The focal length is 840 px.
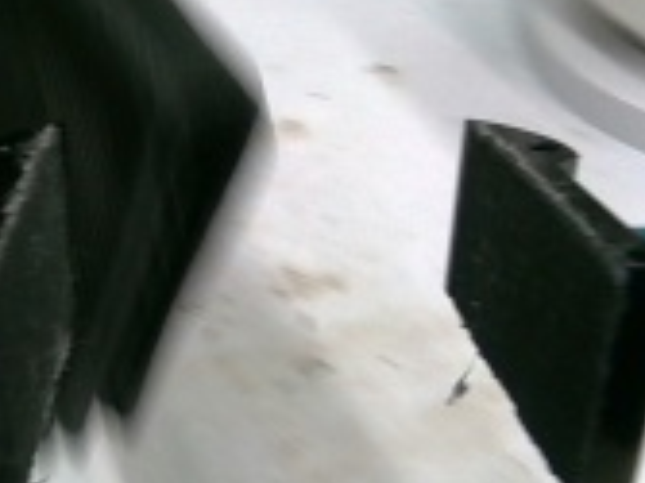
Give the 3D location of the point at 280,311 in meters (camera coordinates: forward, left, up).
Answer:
(0.247, 0.013, -0.020)

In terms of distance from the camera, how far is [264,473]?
8.26 inches

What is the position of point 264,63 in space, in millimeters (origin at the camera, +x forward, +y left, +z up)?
(336, 24, 71)

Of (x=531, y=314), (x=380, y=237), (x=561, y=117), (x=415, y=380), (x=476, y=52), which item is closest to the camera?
(x=531, y=314)

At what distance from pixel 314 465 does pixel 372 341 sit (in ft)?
0.139

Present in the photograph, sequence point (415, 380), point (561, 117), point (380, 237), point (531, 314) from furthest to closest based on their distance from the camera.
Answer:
point (561, 117) > point (380, 237) > point (415, 380) > point (531, 314)

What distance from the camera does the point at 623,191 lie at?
0.937 feet

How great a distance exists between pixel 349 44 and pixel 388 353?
156mm

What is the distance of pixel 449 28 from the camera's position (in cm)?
35.5

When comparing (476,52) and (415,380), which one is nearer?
(415,380)

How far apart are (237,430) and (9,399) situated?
138 millimetres

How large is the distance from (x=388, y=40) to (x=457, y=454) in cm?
18.9

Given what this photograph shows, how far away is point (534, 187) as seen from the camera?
0.097 metres

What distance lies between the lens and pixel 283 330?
24.2 centimetres

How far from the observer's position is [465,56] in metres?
0.341

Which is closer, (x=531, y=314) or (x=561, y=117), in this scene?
(x=531, y=314)

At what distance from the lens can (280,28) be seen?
1.163 ft

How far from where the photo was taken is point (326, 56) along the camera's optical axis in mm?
341

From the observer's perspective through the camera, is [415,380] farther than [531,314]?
Yes

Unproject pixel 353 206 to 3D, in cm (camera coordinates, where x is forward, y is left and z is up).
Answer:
(27.9, -0.9, 1.1)

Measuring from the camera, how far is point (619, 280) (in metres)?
0.084

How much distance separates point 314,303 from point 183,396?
0.049m

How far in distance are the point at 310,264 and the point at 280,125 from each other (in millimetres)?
70
